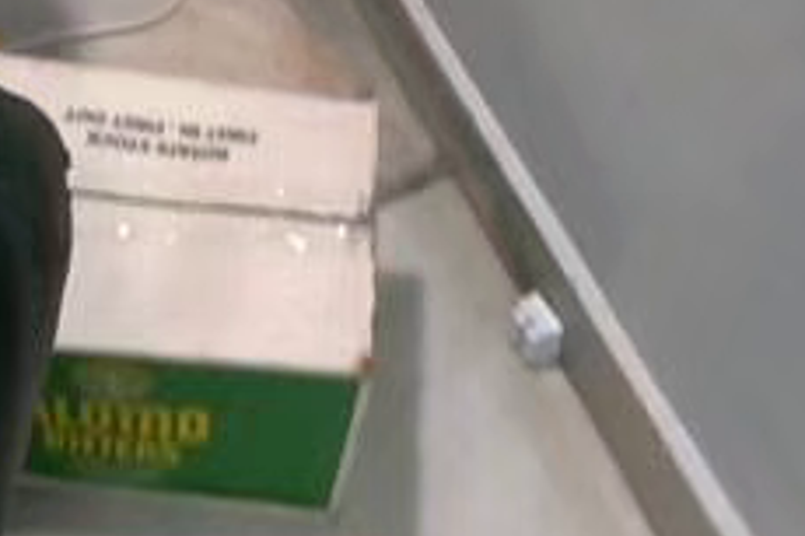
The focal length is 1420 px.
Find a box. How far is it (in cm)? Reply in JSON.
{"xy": [208, 373], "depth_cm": 75.9}
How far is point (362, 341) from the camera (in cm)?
76.5
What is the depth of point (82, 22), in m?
1.086
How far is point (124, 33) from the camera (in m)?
1.082
